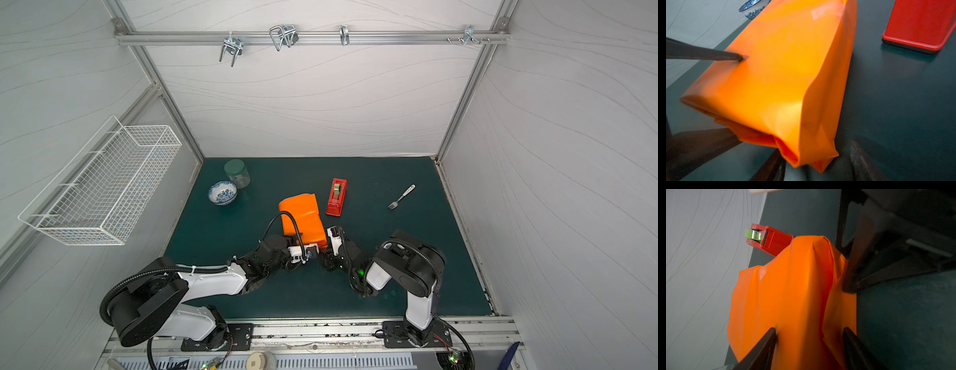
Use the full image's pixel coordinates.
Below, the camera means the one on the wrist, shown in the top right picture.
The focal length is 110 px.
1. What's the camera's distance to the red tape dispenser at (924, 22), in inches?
4.0 inches.
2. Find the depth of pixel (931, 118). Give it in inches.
3.4 inches.
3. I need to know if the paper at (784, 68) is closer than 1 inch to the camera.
Nope.
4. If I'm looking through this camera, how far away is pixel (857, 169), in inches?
2.7 inches.
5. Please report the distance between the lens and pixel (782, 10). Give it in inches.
4.7 inches.
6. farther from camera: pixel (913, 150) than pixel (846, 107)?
Nope.
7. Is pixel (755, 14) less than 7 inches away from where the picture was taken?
Nope.
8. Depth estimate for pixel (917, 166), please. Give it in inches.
3.1 inches.
